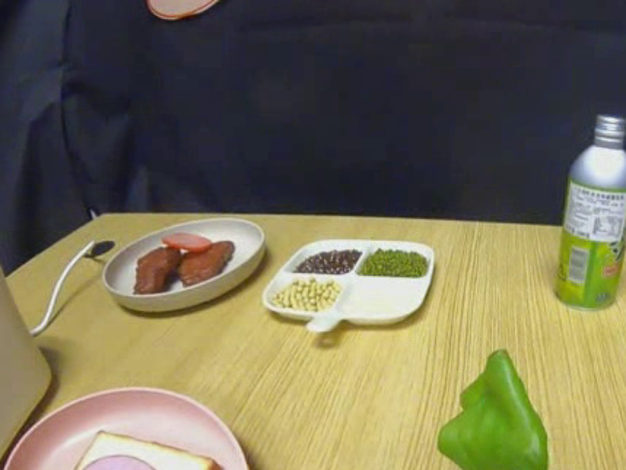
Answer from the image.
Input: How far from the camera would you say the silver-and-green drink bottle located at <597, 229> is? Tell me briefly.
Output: 362 mm from the camera.
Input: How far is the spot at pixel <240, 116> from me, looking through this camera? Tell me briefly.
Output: The spot at pixel <240, 116> sits about 863 mm away.
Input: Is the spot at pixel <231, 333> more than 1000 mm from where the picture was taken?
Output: no
